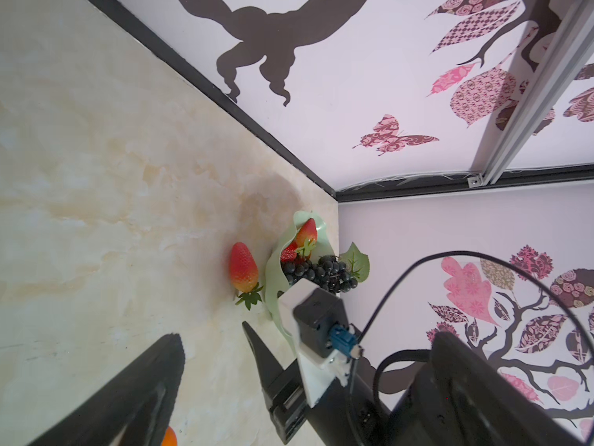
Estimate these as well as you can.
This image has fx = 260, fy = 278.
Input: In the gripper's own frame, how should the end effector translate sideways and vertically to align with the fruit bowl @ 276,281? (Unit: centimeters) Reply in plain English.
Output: To center the fruit bowl @ 276,281 on the tool axis, the gripper moves 4 cm to the left and 18 cm down.
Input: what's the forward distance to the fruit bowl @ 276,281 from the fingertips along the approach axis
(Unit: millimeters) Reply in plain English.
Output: Depth-wise, along the approach, the fruit bowl @ 276,281 lies in front of the fingers by 224 mm.
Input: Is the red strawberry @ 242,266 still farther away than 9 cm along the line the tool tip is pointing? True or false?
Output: true
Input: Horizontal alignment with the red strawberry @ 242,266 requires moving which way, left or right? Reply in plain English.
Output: To bring the tool in line with the red strawberry @ 242,266, nudge it left.
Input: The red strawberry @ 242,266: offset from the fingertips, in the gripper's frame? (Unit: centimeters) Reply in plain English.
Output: In the end effector's own frame, reaching the red strawberry @ 242,266 takes a move of 8 cm to the left, 14 cm down and 20 cm forward.
